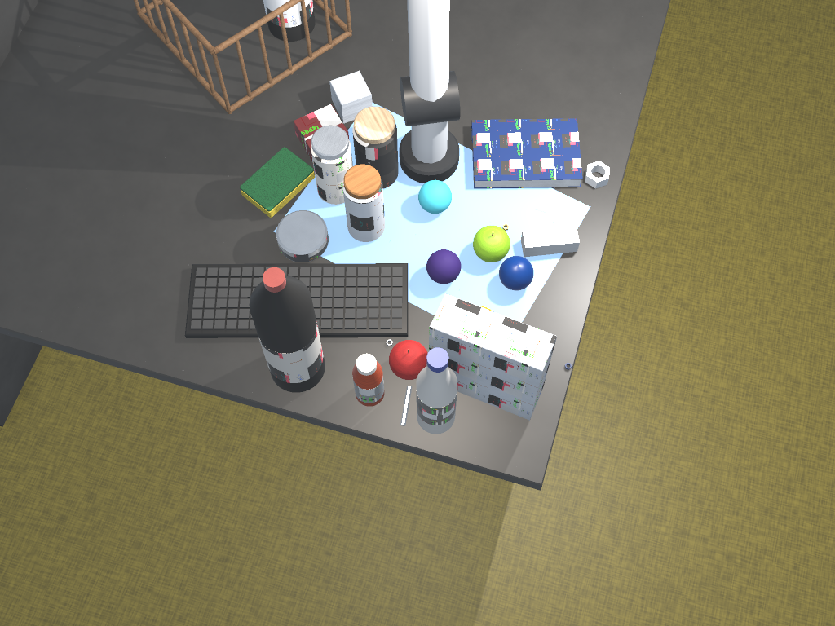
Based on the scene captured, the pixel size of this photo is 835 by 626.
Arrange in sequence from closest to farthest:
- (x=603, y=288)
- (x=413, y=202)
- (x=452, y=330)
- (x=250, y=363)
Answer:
(x=452, y=330)
(x=250, y=363)
(x=413, y=202)
(x=603, y=288)

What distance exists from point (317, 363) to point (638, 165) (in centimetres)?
128.5

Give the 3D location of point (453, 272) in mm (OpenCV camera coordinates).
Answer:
(59, -65, 1768)

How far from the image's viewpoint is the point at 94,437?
93.43 inches

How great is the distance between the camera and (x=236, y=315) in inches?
69.49

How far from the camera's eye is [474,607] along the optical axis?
2.214 metres

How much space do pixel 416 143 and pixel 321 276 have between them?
0.274 metres

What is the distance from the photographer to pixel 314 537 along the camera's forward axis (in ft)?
7.470

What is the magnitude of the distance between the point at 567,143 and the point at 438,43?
1.231 feet

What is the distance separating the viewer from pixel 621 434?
2371 millimetres

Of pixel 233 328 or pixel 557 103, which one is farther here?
pixel 557 103

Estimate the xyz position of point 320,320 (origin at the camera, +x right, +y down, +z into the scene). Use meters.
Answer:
(-0.156, 0.012, 1.764)

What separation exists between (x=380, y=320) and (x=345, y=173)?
25.1 cm

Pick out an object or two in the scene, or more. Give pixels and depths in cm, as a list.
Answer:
- bottle [288, 331]: 152.1 cm
- can [302, 235]: 180.7 cm

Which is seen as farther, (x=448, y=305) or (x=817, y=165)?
(x=817, y=165)

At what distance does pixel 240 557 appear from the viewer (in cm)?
226.0

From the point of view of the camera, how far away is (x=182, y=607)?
2.216 meters

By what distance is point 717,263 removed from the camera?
255.1 centimetres
